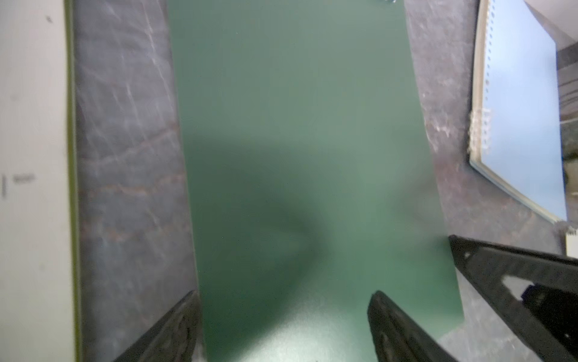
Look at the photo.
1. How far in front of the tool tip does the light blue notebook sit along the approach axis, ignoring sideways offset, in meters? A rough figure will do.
0.17
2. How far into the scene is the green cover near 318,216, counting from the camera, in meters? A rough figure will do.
0.13
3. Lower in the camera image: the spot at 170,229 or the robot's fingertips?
The robot's fingertips.
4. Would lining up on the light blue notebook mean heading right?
Yes.
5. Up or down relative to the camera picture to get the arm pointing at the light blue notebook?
up
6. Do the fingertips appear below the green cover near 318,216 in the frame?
Yes.
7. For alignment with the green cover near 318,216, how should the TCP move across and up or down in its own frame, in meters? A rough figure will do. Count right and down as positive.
[+0.02, -0.01]
